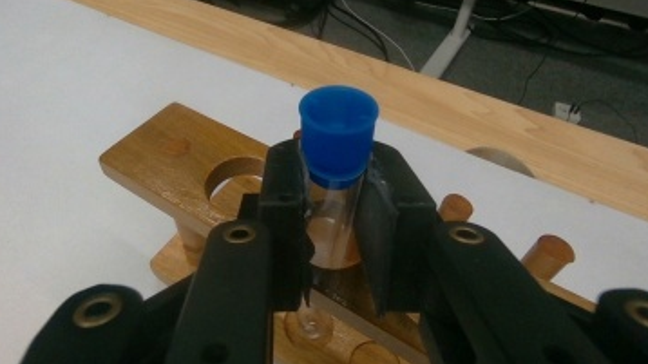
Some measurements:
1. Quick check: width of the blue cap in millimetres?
13
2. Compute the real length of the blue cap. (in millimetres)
20
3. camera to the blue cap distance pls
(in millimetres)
73
